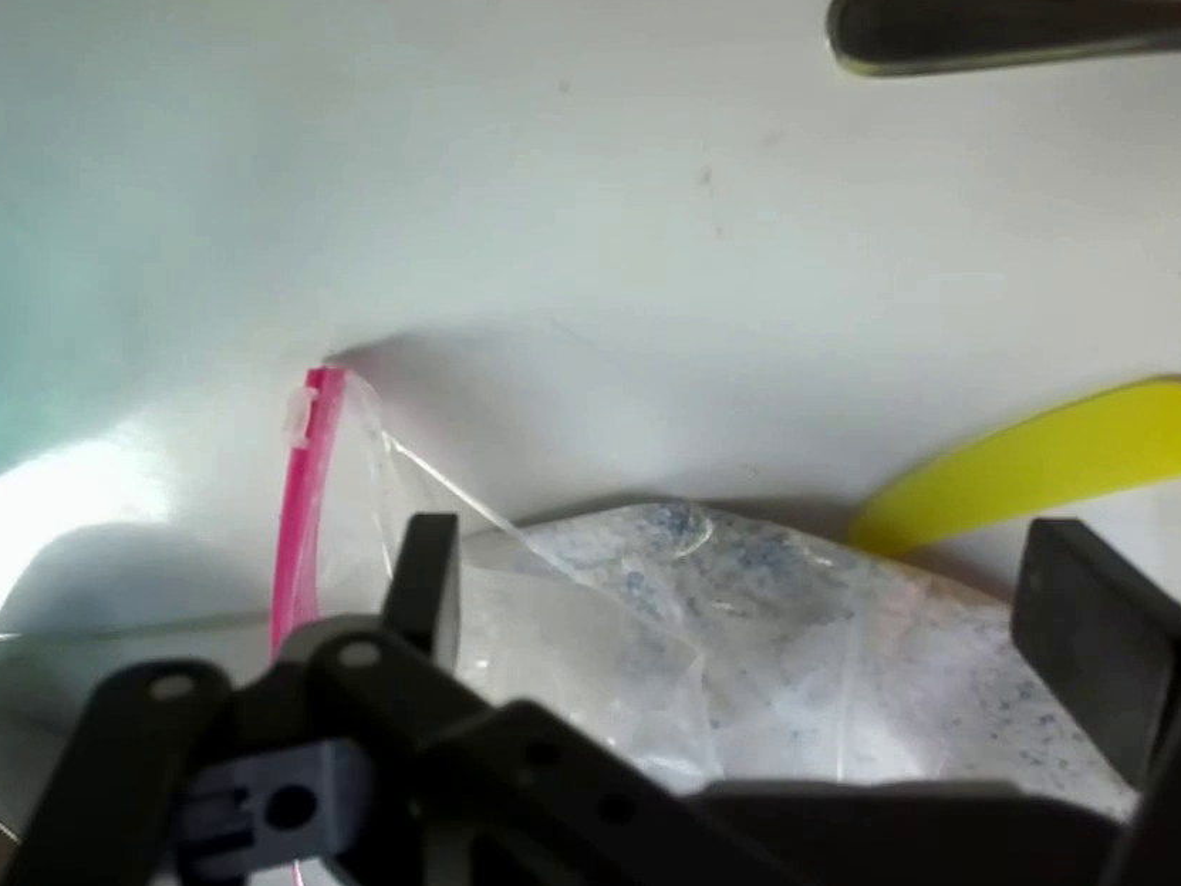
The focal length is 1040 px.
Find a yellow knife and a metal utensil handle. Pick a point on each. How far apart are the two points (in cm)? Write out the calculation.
Yellow knife: at (1127, 462), depth ≈ 22.4 cm
Metal utensil handle: at (1042, 19), depth ≈ 19.2 cm
Difference in the image plane ≈ 8.9 cm
Depth difference = 22.4 - 19.2 = 3.2 cm
Distance = √(difference in the image plane² + depth difference²) = √(8.9² + 3.2²) = 9.5 cm
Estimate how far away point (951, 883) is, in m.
0.09
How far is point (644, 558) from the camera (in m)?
0.25
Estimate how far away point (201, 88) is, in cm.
23.4
